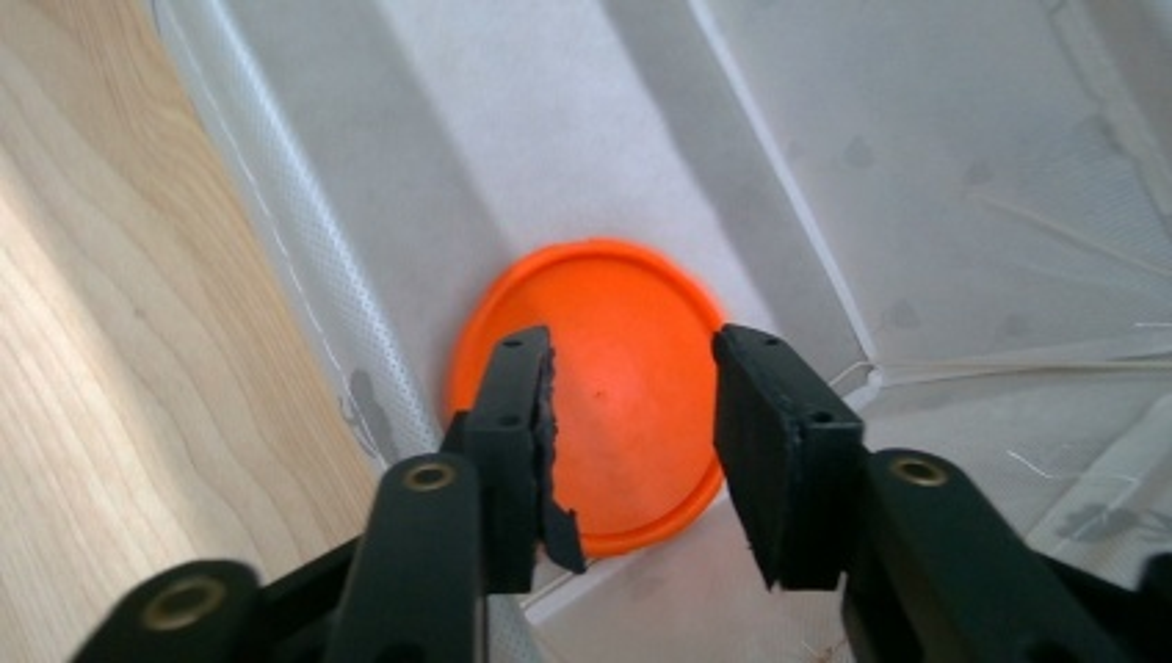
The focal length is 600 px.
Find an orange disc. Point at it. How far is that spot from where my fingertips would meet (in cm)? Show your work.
Where the fingertips would meet: at (632, 366), depth ~ 11.2 cm
Orange disc: at (628, 316), depth ~ 28.3 cm
Forward = object depth - fingertip depth = 28.3 - 11.2 = 17.1 cm
Right of the fingertips ~ 1.2 cm
Down from the fingertips ~ -1.3 cm
Distance = sqrt(forward**2 + right**2 + down**2) = sqrt(17.1**2 + 1.2**2 + (-1.3)**2) = 17.2 cm
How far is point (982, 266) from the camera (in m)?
0.289
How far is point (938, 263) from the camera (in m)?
0.308
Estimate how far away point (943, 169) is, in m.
0.287
